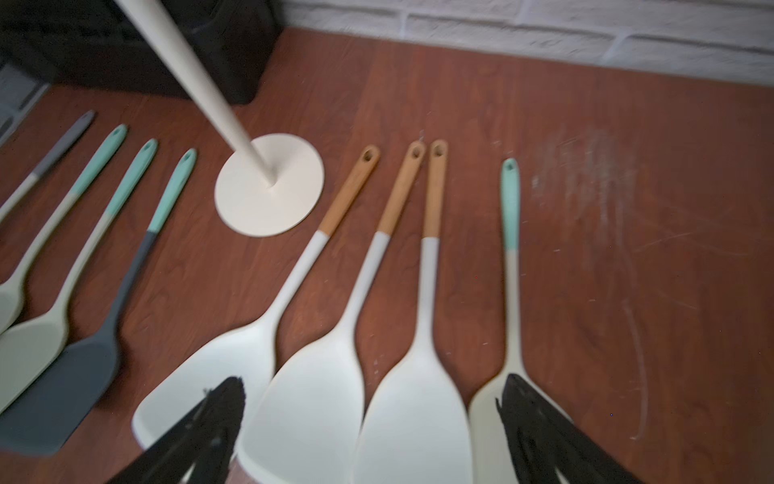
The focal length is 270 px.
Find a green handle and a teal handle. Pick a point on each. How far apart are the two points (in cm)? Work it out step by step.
Green handle: at (146, 153), depth ≈ 36.4 cm
Teal handle: at (186, 162), depth ≈ 35.4 cm
Difference in the image plane ≈ 6.3 cm
Depth difference = 36.4 - 35.4 = 1.0 cm
Total distance = √(difference in the image plane² + depth difference²) = √(6.3² + 1.0²) = 6.4 cm
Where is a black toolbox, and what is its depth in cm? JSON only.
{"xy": [76, 42], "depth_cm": 34.4}
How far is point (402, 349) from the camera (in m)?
0.27
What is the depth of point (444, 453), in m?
0.23
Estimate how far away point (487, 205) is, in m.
0.32
